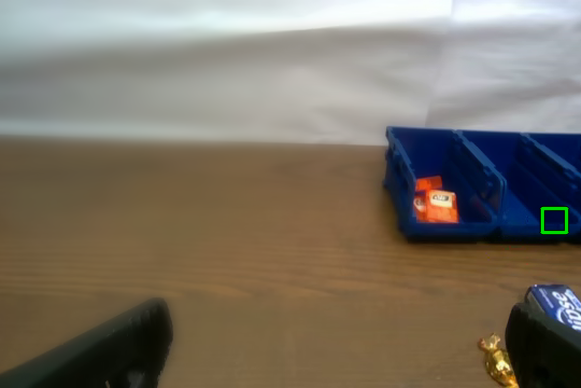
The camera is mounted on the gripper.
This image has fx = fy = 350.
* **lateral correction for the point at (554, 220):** Right.
